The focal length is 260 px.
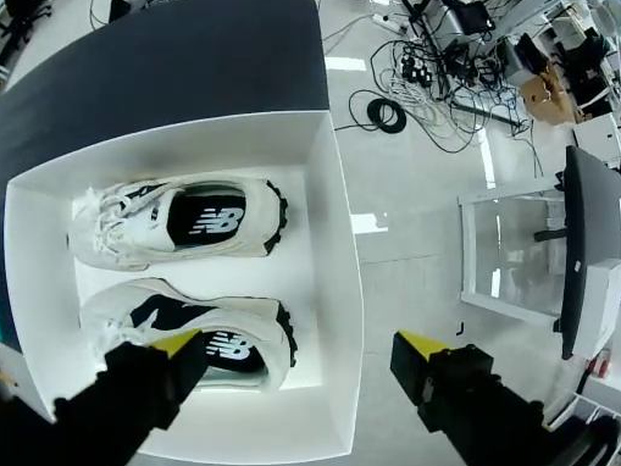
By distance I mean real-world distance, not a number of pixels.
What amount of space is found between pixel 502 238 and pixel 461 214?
1.120ft

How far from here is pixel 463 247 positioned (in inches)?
46.81

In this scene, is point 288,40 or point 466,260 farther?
point 466,260

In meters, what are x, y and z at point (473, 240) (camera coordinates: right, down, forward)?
(0.844, 0.031, 1.134)

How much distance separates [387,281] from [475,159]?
887 mm

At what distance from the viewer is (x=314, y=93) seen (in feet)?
1.059

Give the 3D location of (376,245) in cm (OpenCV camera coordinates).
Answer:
(29.5, 5.5, 112.5)

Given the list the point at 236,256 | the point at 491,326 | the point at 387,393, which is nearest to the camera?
the point at 236,256

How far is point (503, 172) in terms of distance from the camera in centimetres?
125.3

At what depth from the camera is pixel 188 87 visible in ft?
0.983

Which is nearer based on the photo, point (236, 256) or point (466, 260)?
point (236, 256)

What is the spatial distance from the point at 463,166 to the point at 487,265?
55.8 centimetres

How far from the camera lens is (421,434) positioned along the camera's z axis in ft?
3.824

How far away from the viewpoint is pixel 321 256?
10.67 inches

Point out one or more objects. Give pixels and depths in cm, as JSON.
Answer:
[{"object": "box wall", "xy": [339, 275], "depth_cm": 21.4}]

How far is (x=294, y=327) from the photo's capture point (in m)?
0.305

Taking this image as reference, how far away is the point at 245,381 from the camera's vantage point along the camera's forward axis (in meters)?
0.223

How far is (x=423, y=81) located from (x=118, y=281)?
5.123 feet
